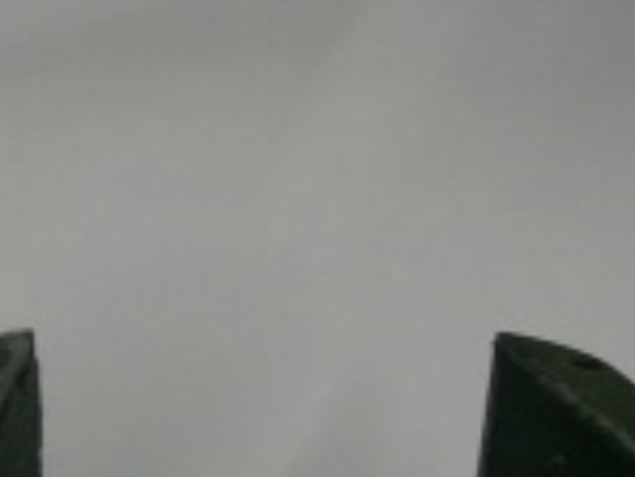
(1) How far away from the viewer does the point at (249, 151) sit, in inches? Leave out the unit.
Solution: 8
(2) Of the point at (394, 31) and the point at (466, 215), which sits deeper in the scene?
Solution: point at (394, 31)
(3) Say how far the point at (590, 381) is from the point at (249, 151). Report lengths in inches. Leave out the unit.
Solution: 5
(4) depth from camera for the point at (355, 428)
Report lengths in inches. Leave out the unit.
Solution: 7
